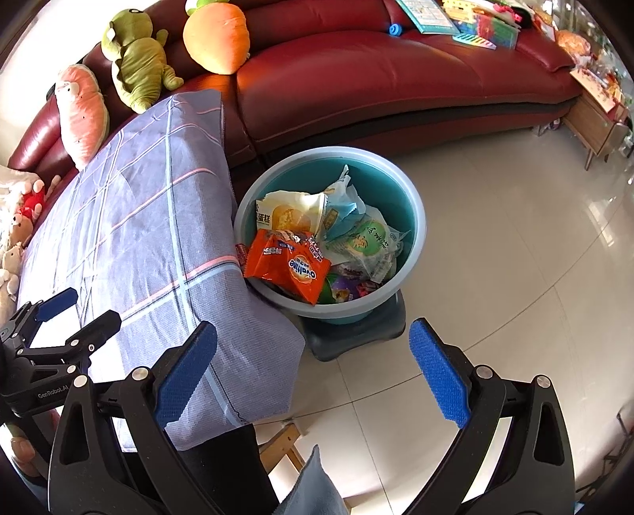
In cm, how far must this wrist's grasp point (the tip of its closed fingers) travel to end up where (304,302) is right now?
11.8

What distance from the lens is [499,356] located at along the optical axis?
0.503m

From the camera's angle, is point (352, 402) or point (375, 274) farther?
point (352, 402)

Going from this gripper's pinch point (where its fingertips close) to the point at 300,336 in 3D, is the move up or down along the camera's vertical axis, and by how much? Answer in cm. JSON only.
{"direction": "down", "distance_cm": 3.6}

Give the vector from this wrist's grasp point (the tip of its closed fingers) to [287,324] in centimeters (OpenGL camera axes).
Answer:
(-2.5, -2.6, -8.7)

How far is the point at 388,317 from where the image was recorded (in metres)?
0.508

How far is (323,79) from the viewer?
0.472 m

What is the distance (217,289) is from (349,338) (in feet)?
1.233

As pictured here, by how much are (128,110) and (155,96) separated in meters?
0.203

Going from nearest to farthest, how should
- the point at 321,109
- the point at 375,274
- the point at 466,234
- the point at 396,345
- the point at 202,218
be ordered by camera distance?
1. the point at 202,218
2. the point at 375,274
3. the point at 321,109
4. the point at 396,345
5. the point at 466,234

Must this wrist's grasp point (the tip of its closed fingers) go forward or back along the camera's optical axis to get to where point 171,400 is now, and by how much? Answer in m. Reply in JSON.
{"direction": "back", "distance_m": 0.067}

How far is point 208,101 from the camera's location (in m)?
0.460

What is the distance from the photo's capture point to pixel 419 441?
46.2 centimetres

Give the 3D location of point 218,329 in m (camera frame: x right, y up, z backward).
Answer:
(-0.076, -0.059, -0.181)

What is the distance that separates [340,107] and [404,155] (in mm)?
456

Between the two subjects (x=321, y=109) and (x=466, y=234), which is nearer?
(x=321, y=109)

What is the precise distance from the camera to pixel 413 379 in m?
0.543

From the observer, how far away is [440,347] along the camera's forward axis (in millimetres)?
80

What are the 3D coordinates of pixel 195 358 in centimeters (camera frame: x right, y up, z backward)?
(-4.9, -4.3, -8.7)

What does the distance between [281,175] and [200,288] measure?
0.206 meters

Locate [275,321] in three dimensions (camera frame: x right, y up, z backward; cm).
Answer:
(-3.3, -5.7, -20.5)

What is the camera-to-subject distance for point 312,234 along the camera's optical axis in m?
0.274

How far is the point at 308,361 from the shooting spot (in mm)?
617

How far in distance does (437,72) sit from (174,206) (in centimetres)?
70.1

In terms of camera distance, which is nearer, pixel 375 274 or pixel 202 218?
pixel 202 218

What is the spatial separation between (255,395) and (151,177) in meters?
0.330

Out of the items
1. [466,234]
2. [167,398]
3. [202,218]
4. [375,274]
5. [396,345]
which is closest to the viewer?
[167,398]
